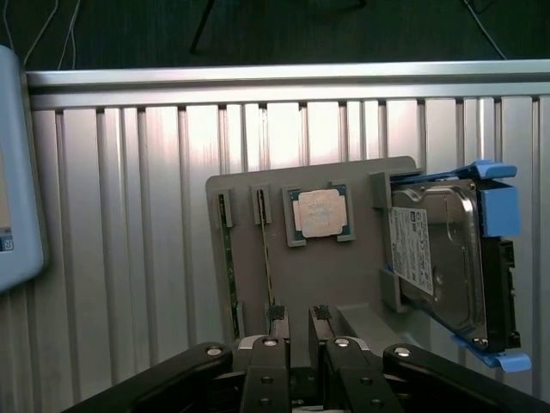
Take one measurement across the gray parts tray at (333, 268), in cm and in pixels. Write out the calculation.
Physical size ≈ 16.6 cm
Edges: (217, 275), (384, 257)
Size in pixels = sqrt((384 - 217)^2 + (275 - 257)^2) = 168 px
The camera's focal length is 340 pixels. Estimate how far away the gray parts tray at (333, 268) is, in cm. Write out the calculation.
Distance from the camera = focal length * physical size / size in pixels = 340 * 16.6 / 168 = 33.6 cm
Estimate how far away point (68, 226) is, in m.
0.332
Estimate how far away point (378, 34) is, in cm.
115.3
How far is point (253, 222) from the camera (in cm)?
32.8
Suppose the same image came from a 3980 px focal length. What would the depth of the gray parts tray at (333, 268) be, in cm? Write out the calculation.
Distance from the camera = focal length * physical size / size in pixels = 3980 * 16.6 / 168 = 393.3 cm
